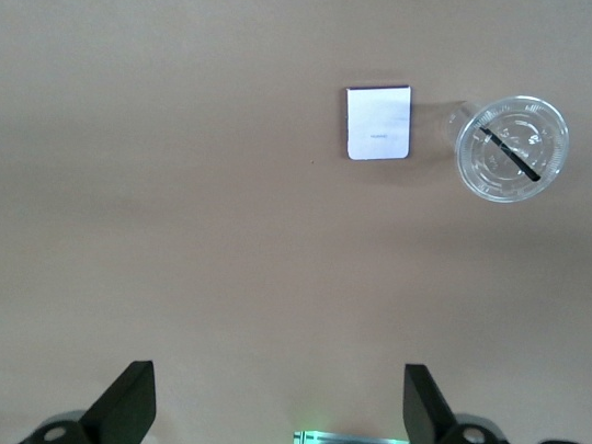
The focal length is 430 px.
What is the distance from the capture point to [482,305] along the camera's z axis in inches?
23.50

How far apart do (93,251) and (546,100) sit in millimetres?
636

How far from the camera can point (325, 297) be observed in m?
0.617

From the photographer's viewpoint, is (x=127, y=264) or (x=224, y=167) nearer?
(x=224, y=167)

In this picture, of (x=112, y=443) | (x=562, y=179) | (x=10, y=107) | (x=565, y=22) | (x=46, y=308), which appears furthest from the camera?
(x=46, y=308)

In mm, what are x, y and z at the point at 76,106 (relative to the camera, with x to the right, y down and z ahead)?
(-280, -147, 547)

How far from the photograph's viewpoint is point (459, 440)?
10.2 cm

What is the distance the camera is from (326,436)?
722 mm

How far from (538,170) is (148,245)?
0.499 m

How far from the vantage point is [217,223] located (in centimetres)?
58.9

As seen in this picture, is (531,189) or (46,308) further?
(46,308)

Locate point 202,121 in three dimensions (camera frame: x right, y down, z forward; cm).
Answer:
(-11.8, -12.7, 53.8)

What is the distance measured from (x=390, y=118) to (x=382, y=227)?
14.6cm

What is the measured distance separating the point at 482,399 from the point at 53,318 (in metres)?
0.693

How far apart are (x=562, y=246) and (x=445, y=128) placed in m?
0.231

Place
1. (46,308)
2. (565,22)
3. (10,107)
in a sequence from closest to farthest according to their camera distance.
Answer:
(565,22), (10,107), (46,308)

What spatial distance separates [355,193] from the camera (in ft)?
1.819

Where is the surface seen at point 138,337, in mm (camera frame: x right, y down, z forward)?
(-248, 182, 678)

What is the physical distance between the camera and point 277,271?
609mm

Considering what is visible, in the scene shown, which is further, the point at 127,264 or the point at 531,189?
the point at 127,264

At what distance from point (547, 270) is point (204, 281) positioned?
1.586 ft

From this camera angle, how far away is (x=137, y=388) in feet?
0.452

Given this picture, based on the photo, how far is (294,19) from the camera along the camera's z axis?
1.586 ft
